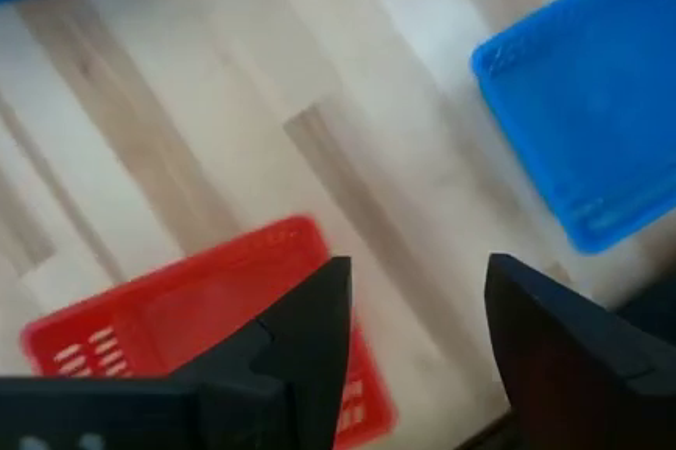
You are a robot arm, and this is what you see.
the red basket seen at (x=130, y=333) in-plane end effector correction: Left by 0.155 metres, down by 0.127 metres
forward distance from the jaw tips along the approach axis to the red basket: 0.151 metres
